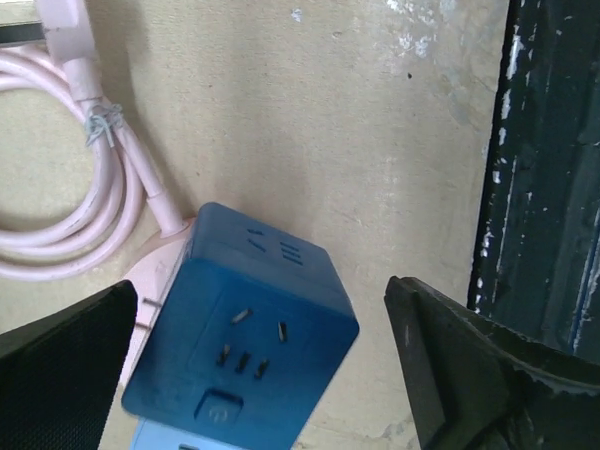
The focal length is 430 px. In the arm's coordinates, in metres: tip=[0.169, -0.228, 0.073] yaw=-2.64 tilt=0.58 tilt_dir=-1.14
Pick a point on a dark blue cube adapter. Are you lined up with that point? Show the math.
Dark blue cube adapter: pixel (258, 329)
Spot straight below the gripper: (269, 284)
Offset right in the picture ≈ -0.003 m
Offset up in the picture ≈ -0.005 m
Picture right, in the arm's axes = (cos(yaw), sin(yaw)) = (cos(-2.64), sin(-2.64)) = (-0.877, -0.481)
Picture up, in the arm's axes = (-sin(yaw), cos(yaw)) = (0.481, -0.877)
Move = offset right · picture right + offset up · picture up = -0.003 · (-0.877, -0.481) + (-0.005) · (0.481, -0.877) = (0.000, 0.006) m
New position = tip + move = (0.169, -0.228) + (0.000, 0.006) = (0.169, -0.222) m
Distance to move = √(0.000² + 0.006²) = 0.006 m
Lined up (within 0.02 m)? 0.006 < 0.02, so yes
